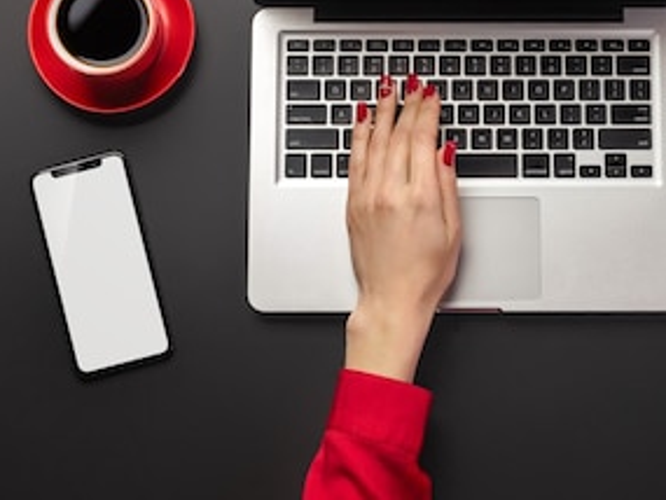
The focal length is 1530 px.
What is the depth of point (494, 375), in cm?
111.7
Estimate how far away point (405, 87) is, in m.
1.125
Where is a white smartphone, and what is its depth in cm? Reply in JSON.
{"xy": [99, 262], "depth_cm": 111.6}
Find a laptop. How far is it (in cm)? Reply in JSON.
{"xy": [494, 57], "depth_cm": 113.1}
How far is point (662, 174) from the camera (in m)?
1.122
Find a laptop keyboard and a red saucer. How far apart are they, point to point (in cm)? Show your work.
Laptop keyboard: at (482, 103), depth ~ 112.7 cm
Red saucer: at (167, 19), depth ~ 113.1 cm
Gap in the image plane ~ 24.1 cm
Depth gap = 113.1 - 112.7 = 0.4 cm
Distance = sqrt(gap in the image plane**2 + depth gap**2) = sqrt(24.1**2 + 0.4**2) = 24.1 cm
